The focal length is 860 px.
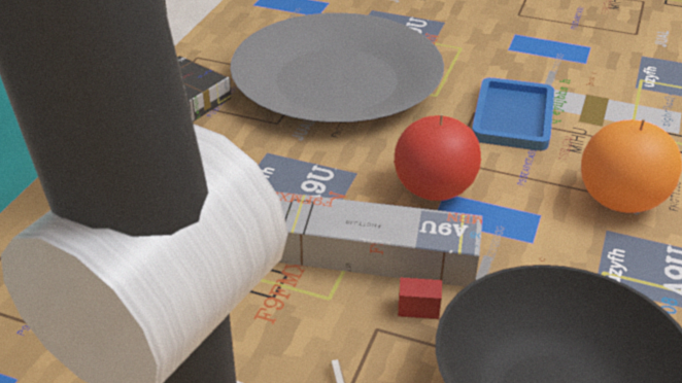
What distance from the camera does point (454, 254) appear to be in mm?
664

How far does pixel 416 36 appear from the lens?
0.956 metres

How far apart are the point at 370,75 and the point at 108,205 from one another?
59.6cm

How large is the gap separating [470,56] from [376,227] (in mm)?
356

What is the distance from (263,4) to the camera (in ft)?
3.495

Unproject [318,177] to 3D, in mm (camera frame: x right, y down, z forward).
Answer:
(-21, -13, 793)

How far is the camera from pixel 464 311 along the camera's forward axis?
61.3 cm

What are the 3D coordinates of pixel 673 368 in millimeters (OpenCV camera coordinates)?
(223, 119, 583)

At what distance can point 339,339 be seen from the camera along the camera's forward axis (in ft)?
2.096

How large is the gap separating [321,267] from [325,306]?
0.138ft

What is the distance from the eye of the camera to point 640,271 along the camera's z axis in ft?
2.300

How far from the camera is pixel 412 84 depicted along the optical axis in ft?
2.956

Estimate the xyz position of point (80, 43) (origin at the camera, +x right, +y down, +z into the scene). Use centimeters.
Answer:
(-9.7, -5.5, 32.0)

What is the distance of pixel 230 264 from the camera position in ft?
1.316

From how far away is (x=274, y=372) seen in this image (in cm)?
61.3

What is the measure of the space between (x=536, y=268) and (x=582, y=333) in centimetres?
5.7

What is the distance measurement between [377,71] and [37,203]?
1.256 feet
